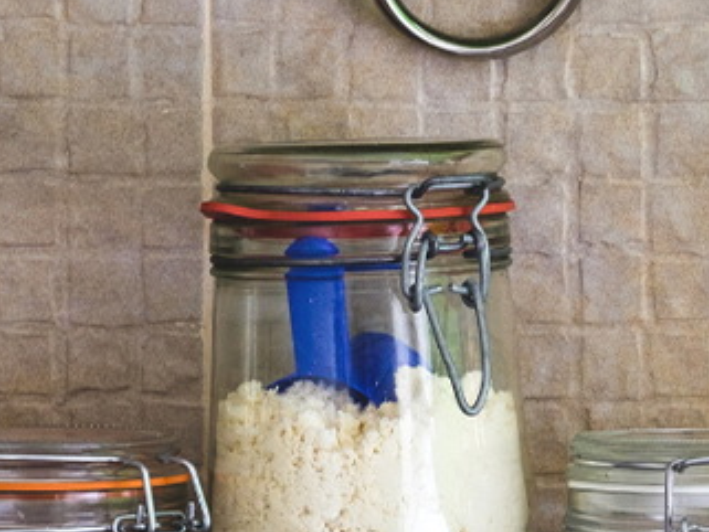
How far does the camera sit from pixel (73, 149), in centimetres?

Estimated at 103.9 centimetres.

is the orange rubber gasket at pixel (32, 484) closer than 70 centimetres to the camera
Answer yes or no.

No.

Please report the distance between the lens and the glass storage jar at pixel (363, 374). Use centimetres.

The camera is 90.9 centimetres from the glass storage jar at pixel (363, 374).

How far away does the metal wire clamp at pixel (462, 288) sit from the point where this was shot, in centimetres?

92.8 centimetres, roughly.

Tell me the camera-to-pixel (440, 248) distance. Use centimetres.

92.2 centimetres or so.

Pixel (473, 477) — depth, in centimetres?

Roughly 91.6 centimetres from the viewpoint.

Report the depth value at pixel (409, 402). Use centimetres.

Approximately 90.6 centimetres.

